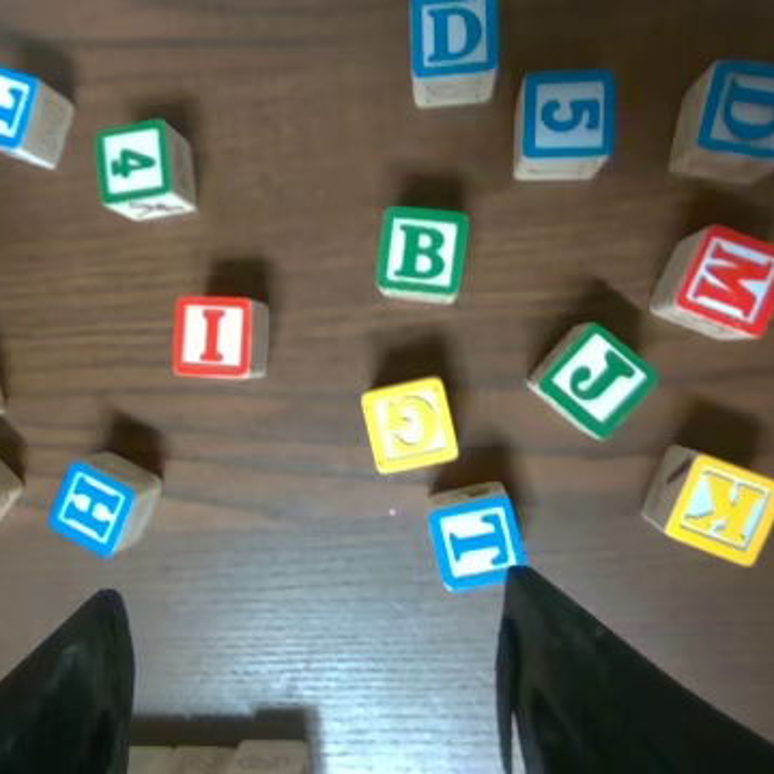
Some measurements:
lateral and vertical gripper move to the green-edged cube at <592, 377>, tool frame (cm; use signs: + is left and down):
-10.2, 2.7
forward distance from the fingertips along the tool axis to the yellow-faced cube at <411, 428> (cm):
15.3
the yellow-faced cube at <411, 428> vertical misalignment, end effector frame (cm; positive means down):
5.0
